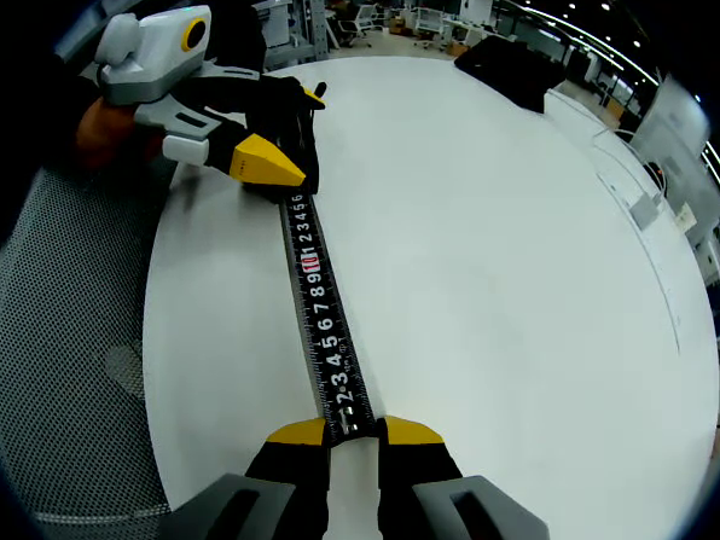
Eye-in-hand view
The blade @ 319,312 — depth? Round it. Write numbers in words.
thirteen centimetres

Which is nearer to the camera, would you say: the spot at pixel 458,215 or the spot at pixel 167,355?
the spot at pixel 167,355

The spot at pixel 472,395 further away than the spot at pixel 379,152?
no

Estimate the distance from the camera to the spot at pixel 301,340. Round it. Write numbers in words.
fourteen centimetres

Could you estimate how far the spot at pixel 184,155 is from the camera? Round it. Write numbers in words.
twelve centimetres

